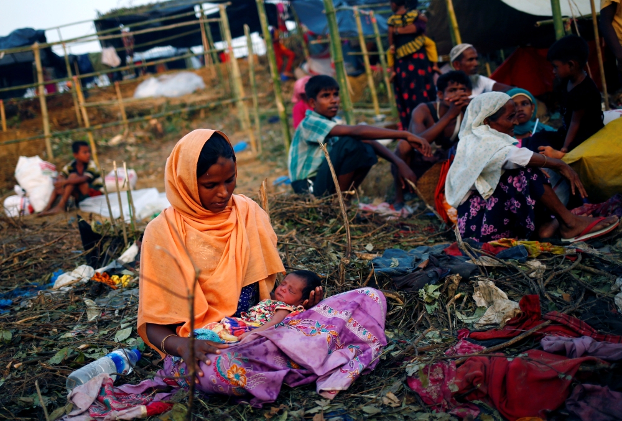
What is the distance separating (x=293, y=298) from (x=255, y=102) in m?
6.74

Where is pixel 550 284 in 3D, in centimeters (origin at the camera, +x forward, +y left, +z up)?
(252, -129, -40)

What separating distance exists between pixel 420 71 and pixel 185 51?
10.8 meters

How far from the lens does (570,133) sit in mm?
3541

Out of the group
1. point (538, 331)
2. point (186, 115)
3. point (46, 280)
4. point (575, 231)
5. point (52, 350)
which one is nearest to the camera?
point (538, 331)

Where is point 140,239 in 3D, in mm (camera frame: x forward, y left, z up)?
(3779, 1381, -236)

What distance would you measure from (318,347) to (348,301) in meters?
0.35

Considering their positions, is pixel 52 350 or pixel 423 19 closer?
pixel 52 350

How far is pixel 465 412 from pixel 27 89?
13.5m

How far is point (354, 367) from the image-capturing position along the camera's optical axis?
1.90m

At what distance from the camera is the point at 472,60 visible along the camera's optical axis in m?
4.62

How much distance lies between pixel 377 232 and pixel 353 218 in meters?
0.23

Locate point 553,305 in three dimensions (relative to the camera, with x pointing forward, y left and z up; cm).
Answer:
(227, -118, -46)

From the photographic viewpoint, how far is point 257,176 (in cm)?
765

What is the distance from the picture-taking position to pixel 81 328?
107 inches

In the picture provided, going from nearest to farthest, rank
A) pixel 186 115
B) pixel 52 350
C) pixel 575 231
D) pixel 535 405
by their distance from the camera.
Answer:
pixel 535 405
pixel 52 350
pixel 575 231
pixel 186 115

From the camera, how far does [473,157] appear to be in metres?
3.20

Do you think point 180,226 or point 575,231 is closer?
point 180,226

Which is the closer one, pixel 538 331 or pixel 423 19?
pixel 538 331

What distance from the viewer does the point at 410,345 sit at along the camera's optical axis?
2.03 meters

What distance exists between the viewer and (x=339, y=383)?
1830 millimetres

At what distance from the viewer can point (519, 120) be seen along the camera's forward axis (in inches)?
157

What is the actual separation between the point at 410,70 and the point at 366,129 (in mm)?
1869
